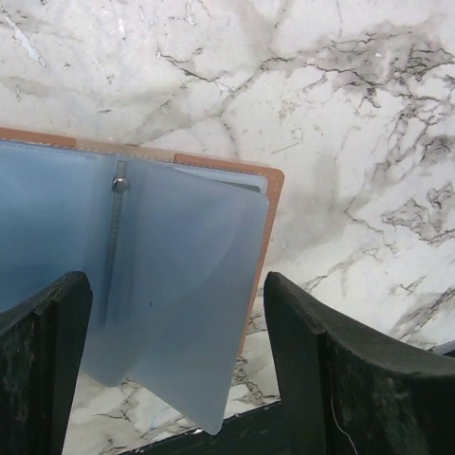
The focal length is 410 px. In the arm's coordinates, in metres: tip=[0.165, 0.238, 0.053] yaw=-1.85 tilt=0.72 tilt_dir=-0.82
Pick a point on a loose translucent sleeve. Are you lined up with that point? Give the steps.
Loose translucent sleeve: at (204, 285)
Spot straight below the gripper: (167, 273)
Gap right in the picture ≈ 0.010 m
Gap up in the picture ≈ -0.002 m
Picture right, in the arm's axes = (cos(yaw), sin(yaw)) = (cos(-1.85), sin(-1.85)) = (-0.276, -0.961)
Picture up, in the arm's axes = (-sin(yaw), cos(yaw)) = (0.961, -0.276)
Move = gap right · picture right + gap up · picture up = 0.010 · (-0.276, -0.961) + (-0.002) · (0.961, -0.276) = (-0.005, -0.009) m
New position = tip + move = (0.165, 0.238) + (-0.005, -0.009) = (0.160, 0.229) m
Length of the move = √((-0.005)² + (-0.009)²) = 0.010 m
Lined up (within 0.02 m)? 0.010 < 0.02, so yes
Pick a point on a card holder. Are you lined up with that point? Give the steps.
Card holder: at (13, 223)
Spot straight below the gripper: (167, 273)
Gap right in the picture ≈ -0.051 m
Gap up in the picture ≈ 0.021 m
Picture right, in the arm's axes = (cos(yaw), sin(yaw)) = (cos(-1.85), sin(-1.85)) = (-0.276, -0.961)
Picture up, in the arm's axes = (-sin(yaw), cos(yaw)) = (0.961, -0.276)
Move = gap right · picture right + gap up · picture up = -0.051 · (-0.276, -0.961) + 0.021 · (0.961, -0.276) = (0.034, 0.043) m
New position = tip + move = (0.165, 0.238) + (0.034, 0.043) = (0.199, 0.281) m
Length of the move = √(0.034² + 0.043²) = 0.055 m
Lined up (within 0.02 m)? 0.055 ≥ 0.02, so no
